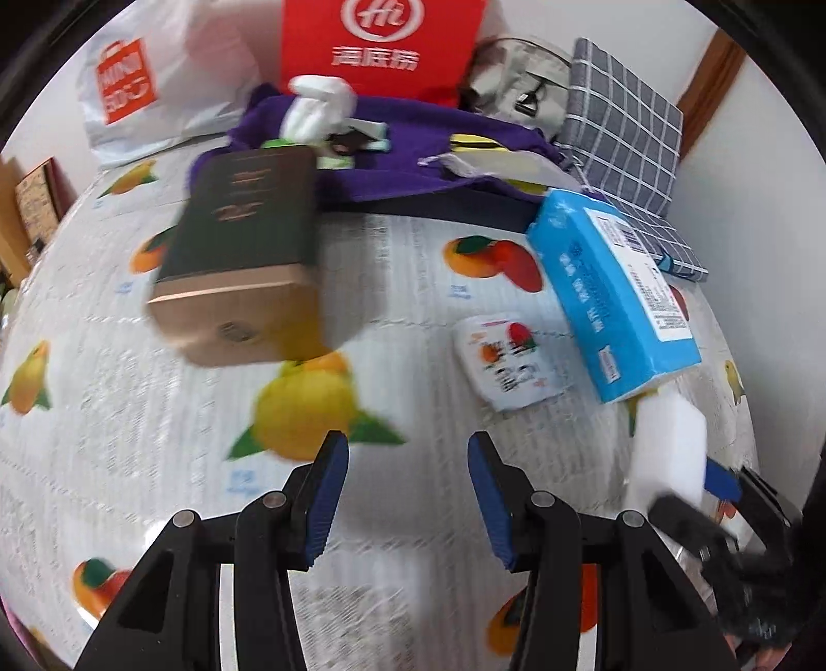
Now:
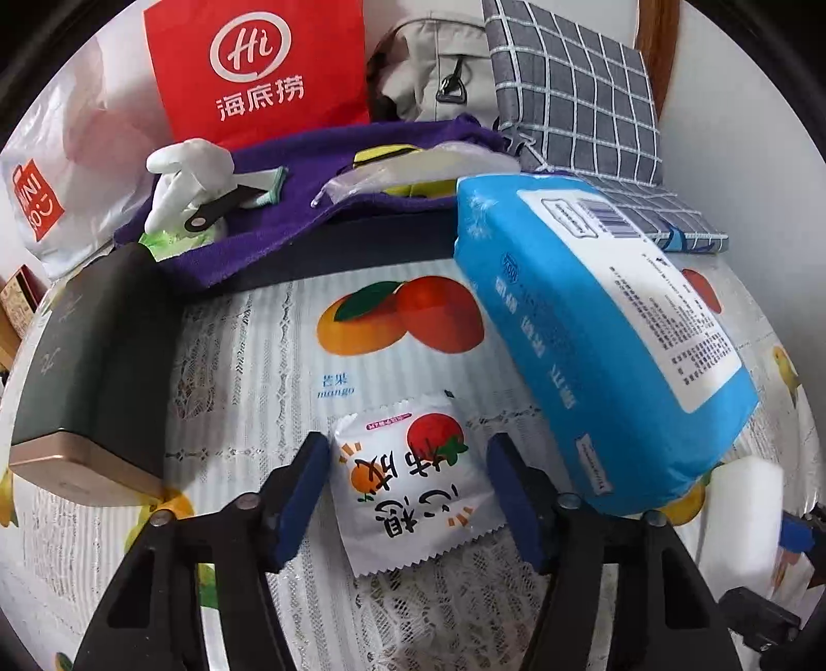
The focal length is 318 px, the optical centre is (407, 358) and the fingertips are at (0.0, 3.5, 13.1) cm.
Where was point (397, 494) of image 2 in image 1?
[507, 365]
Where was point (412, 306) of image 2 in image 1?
[502, 257]
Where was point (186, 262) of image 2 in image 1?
[342, 178]
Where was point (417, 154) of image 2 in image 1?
[506, 152]
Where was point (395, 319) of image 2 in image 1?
[492, 261]
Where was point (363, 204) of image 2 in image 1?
[487, 182]
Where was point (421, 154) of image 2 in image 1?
[510, 154]
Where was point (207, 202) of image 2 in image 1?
[335, 133]
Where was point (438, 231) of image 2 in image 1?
[522, 214]
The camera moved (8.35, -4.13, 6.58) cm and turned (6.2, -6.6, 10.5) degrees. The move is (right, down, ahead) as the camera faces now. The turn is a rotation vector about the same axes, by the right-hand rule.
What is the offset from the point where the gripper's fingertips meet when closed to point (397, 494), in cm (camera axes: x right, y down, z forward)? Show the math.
Match in image 1: (507, 365)
Lens distortion: small
Without the rotation = (507, 365) rotated by (-6.2, 6.6, -10.5) degrees = (552, 378)
Parallax in x = 552 - 397 = 155 px
Pixels from centre = 552 - 407 = 145 px
Depth = (focal length * move right - pixels from centre * move ahead) / parallax = (318 * 8.35 - 145 * 6.58) / 155 = (2655.3 - 954.1) / 155 = 1701.2 / 155 = 11.0 cm
Right of the camera ~ -0.4 cm
Down from the camera ~ 5.0 cm
From the fingertips = (right, down, depth) - fingertips = (-0.4, 5.0, 11.0) - (0.0, 3.5, 13.1) = (-0.4, 1.5, -2.1) cm
Between the fingers? yes
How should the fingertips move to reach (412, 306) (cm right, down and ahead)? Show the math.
Match in image 1: (502, 257)
Lens distortion: small
Without the rotation = (502, 257) rotated by (-6.2, 6.6, -10.5) degrees = (522, 272)
Parallax in x = 522 - 412 = 110 px
Pixels from centre = 522 - 407 = 115 px
Depth = (focal length * move right - pixels from centre * move ahead) / parallax = (318 * 8.35 - 115 * 6.58) / 110 = (2655.3 - 756.7) / 110 = 1898.6 / 110 = 17.3 cm
Right of the camera = (x - centre x) * depth / focal length = (412 - 407) * 17.3 / 318 = 0.3 cm
Down from the camera = (y - centre y) * depth / focal length = (306 - 358) * 17.3 / 318 = -2.8 cm
From the fingertips = (right, down, depth) - fingertips = (0.3, -2.8, 17.3) - (0.0, 3.5, 13.1) = (0.3, -6.3, 4.2) cm
Between the fingers? no
